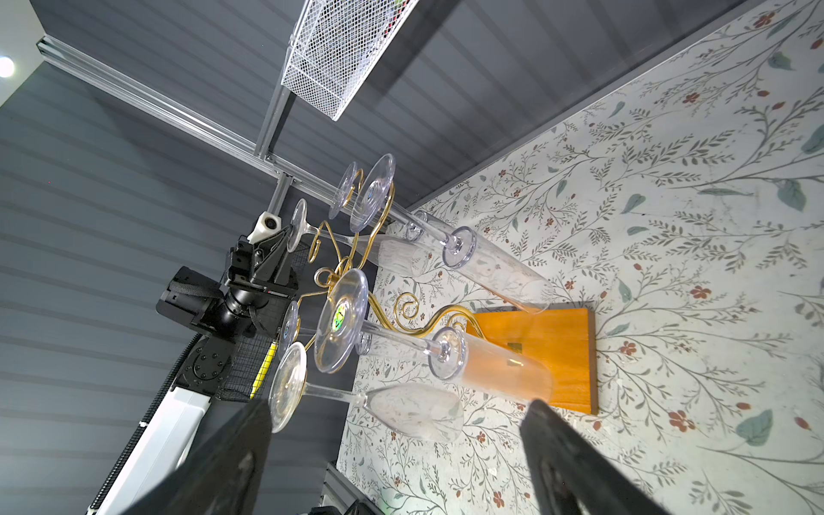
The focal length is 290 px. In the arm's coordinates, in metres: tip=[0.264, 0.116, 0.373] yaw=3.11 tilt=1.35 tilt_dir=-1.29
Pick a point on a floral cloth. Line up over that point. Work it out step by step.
Floral cloth: pixel (659, 204)
Spot straight below the gripper: (718, 482)
Gap right in the picture ≈ 0.096 m (as if seen from straight overhead; perspective puts the point's pixel left of the landing spot)
Gap up in the picture ≈ 0.259 m
Picture right, in the arm's axes = (cos(yaw), sin(yaw)) = (cos(3.11), sin(3.11)) = (-1.000, 0.032)
Picture up, in the arm's axes = (-sin(yaw), cos(yaw)) = (-0.032, -1.000)
Move = gap right × picture right + gap up × picture up = 0.096 × (-1.000, 0.032) + 0.259 × (-0.032, -1.000) = (-0.104, -0.256) m
Target = tip + move = (0.264, 0.116) + (-0.104, -0.256) = (0.160, -0.140) m
Distance to move = √((-0.104)² + (-0.256)²) = 0.276 m
Lined up before the move (within 0.02 m)? 0.276 ≥ 0.02, so no
